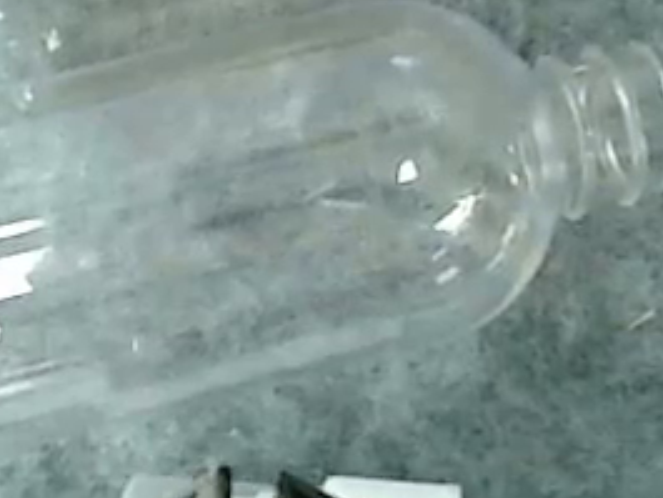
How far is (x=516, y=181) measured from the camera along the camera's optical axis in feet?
0.48

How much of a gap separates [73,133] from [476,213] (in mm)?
55

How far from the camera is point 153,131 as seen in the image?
0.15m

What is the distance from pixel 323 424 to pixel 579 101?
0.175 ft

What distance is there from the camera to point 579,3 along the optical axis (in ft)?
0.50

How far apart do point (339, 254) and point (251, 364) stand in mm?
18

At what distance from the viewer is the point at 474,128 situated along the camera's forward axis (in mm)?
150

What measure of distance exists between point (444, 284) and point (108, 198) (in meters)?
0.05

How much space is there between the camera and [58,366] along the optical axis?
0.15m

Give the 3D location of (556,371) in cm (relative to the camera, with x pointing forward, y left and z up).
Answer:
(14.0, -2.8, -1.5)

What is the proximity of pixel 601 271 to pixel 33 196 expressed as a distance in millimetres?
76

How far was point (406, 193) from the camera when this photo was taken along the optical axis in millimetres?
148

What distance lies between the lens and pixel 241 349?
0.15 metres

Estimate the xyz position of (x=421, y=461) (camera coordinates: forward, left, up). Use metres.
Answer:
(0.139, -0.011, -0.027)

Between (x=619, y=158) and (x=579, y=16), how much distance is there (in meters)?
0.02

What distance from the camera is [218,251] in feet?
0.49

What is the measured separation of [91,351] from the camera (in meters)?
0.15

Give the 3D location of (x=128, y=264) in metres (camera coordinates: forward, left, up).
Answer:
(0.150, 0.027, -0.002)
